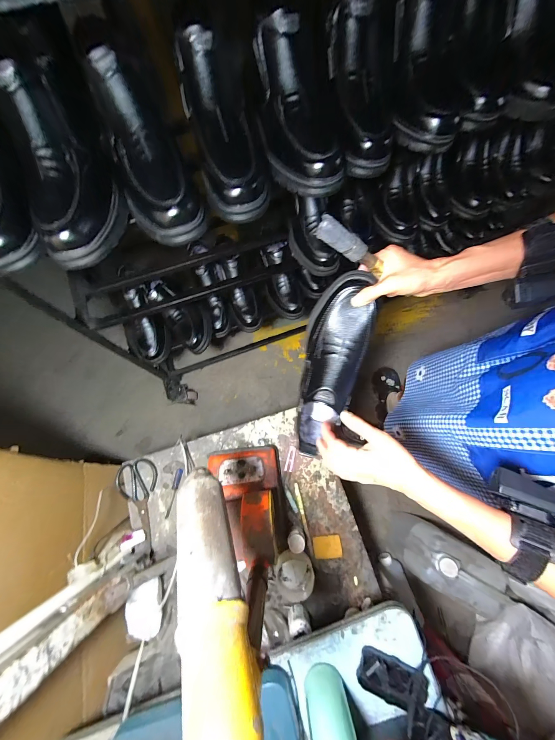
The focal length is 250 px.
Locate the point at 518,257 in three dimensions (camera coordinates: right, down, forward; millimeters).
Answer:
(289, -135, 304)

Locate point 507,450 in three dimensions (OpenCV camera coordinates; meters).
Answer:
(0.326, 0.114, 0.360)

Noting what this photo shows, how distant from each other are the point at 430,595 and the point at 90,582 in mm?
1160

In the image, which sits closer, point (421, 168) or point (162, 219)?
point (162, 219)

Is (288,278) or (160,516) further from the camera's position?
(288,278)

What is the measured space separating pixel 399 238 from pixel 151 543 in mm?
1021

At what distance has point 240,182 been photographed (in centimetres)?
36.0

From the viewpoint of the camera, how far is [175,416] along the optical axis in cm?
112.4

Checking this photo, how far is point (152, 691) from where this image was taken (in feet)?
1.68

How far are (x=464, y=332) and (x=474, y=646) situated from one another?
122.3 cm

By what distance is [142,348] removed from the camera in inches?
31.28

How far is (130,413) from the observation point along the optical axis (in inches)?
44.77

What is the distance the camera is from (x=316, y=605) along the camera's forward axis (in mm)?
624

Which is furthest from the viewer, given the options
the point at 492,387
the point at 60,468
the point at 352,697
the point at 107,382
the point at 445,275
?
the point at 107,382

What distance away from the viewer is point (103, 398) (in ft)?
3.74

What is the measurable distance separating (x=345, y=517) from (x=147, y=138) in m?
0.86

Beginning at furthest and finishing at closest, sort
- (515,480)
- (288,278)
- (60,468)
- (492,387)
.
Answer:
1. (288,278)
2. (60,468)
3. (492,387)
4. (515,480)

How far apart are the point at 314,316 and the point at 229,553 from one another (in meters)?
0.35

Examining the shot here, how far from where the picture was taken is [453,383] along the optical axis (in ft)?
1.69

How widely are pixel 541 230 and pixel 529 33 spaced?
0.52 meters

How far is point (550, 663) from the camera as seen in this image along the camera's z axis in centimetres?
78.8

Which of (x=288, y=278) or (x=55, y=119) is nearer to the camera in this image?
(x=55, y=119)

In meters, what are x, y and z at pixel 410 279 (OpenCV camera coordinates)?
(0.179, -0.122, 0.340)
